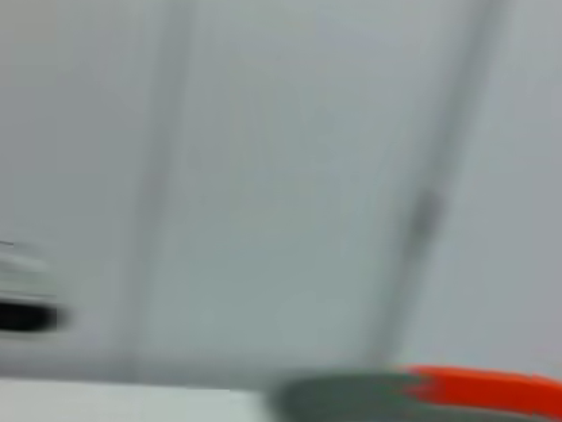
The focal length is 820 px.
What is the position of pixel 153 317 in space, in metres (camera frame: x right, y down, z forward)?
(-0.120, 0.100, 0.759)

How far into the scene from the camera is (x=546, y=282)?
0.816 metres

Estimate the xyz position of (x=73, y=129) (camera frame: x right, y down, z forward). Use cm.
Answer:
(-16.8, -6.6, 65.9)

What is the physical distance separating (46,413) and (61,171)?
201 mm

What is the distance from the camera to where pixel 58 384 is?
2.320 ft

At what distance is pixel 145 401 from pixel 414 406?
0.297 m

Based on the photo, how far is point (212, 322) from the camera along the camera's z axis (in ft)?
2.562

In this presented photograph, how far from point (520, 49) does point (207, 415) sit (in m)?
0.413

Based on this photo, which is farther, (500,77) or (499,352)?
(499,352)

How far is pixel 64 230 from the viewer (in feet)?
2.281

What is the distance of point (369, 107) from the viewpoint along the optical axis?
0.732 metres

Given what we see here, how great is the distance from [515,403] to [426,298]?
0.248 metres

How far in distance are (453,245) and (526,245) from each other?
77 millimetres

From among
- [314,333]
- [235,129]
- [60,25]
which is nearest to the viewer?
[60,25]

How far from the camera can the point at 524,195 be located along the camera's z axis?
75.1 cm

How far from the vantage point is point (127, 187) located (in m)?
0.697

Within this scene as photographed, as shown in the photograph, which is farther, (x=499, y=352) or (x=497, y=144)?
(x=499, y=352)

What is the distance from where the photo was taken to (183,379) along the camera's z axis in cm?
79.3

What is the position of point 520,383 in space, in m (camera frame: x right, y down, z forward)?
(0.152, 0.110, 0.530)

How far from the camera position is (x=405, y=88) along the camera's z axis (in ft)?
2.406

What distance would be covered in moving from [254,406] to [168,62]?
1.065 feet

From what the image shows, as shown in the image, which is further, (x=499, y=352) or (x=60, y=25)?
(x=499, y=352)

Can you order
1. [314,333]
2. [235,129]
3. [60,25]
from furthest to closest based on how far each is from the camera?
[314,333], [235,129], [60,25]
